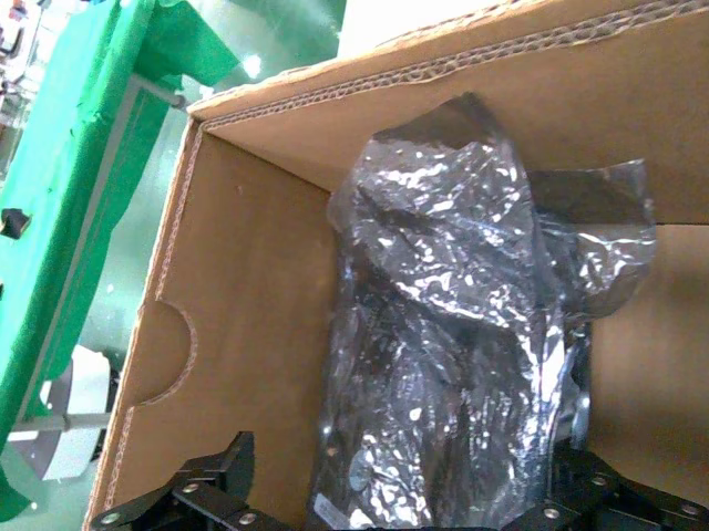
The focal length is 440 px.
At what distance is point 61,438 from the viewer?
1772 millimetres

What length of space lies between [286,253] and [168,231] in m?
0.070

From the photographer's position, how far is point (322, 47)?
5.286 feet

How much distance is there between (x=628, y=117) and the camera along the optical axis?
0.410 feet

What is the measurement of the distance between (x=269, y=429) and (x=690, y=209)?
235 mm

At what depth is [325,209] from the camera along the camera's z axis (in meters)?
0.268

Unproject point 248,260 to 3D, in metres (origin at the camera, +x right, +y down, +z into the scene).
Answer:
(-0.055, -0.002, 0.231)

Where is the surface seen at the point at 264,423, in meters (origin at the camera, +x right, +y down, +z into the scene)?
(-0.051, 0.092, 0.249)

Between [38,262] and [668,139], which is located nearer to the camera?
[668,139]

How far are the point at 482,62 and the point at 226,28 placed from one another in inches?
93.64

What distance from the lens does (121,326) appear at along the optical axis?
2088 mm

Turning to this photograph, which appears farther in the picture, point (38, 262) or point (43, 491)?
point (43, 491)

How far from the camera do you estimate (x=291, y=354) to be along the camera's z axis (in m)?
0.261

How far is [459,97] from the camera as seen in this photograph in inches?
5.37

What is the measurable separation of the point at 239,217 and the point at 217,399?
0.095m

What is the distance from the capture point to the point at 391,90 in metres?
0.138

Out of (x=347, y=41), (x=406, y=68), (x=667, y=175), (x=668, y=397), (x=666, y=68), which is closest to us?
(x=666, y=68)
